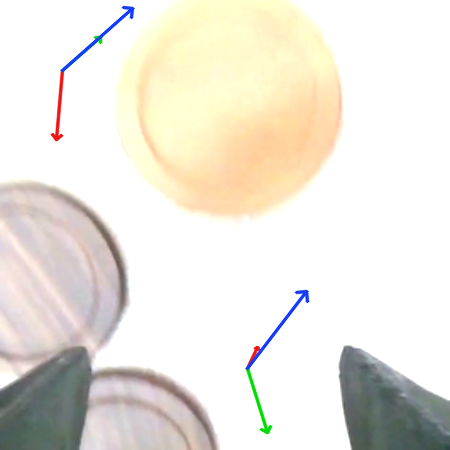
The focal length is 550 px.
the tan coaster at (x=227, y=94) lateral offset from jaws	Right by 4 mm
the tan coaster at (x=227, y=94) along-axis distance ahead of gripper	120 mm
